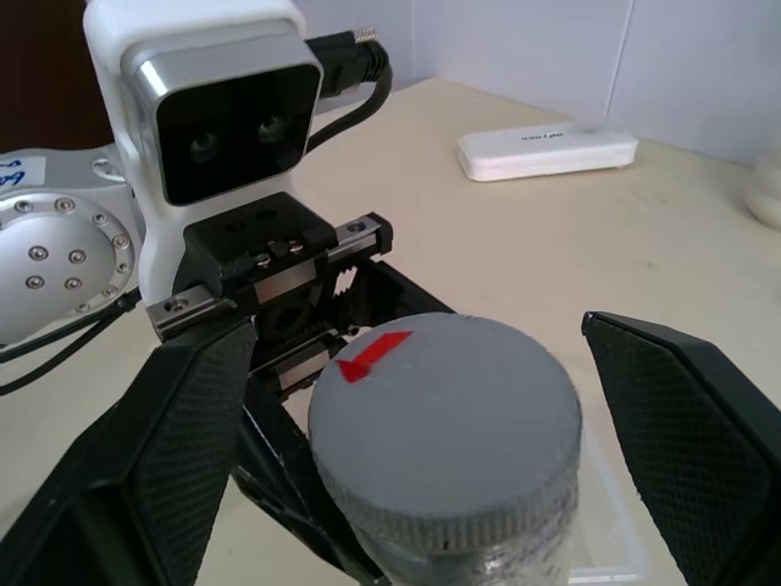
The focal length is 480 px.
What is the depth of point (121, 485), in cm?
5.6
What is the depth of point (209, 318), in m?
0.13
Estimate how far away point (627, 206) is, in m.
0.50
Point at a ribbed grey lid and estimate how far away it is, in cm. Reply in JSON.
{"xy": [448, 451], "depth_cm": 7.4}
